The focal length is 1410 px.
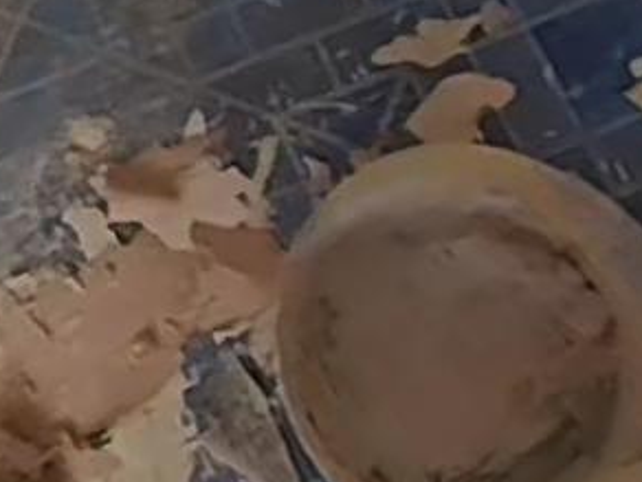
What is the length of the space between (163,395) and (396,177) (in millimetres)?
159

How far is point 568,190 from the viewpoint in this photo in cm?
69.2

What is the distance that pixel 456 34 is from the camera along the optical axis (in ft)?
2.530

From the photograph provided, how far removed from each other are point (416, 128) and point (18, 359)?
240 mm

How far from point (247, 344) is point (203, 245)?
55 millimetres

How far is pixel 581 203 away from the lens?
69.2 centimetres

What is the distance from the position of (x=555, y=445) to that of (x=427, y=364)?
7.4cm

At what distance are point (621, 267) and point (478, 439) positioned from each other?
0.111 meters

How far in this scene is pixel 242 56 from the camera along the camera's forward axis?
0.755 m

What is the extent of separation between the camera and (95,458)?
0.688 m

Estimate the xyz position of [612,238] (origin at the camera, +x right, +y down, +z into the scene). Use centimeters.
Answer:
(13.9, -0.2, 69.5)

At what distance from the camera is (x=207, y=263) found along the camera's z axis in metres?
0.718

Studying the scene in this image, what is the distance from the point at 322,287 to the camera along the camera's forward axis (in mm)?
722

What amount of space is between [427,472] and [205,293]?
0.460 feet

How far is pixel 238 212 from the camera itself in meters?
0.731

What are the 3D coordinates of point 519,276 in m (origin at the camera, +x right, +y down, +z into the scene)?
(0.099, 0.017, 0.724)

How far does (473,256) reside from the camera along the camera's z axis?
0.727 meters

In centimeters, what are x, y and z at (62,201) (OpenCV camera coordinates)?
(-13.3, -2.0, 72.1)
